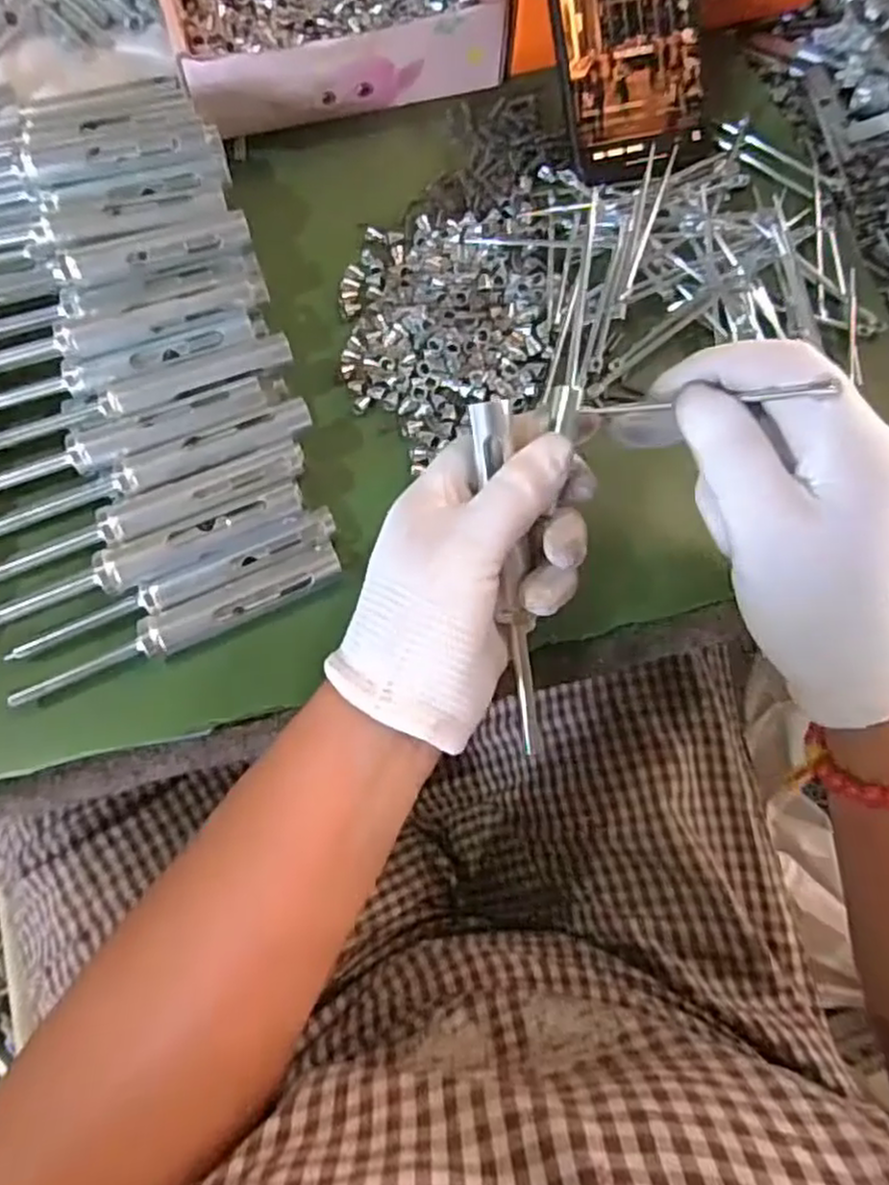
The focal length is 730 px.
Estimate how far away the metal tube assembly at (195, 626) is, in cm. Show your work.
Edges: (8, 706), (338, 558)
Physical size ≈ 15.6 cm
Size in the image = √((338 − 8)² + (706 − 558)²) = 362 px
Distance = focal length × physical size / size in the image = 730 × 15.6 / 362 = 31.5 cm
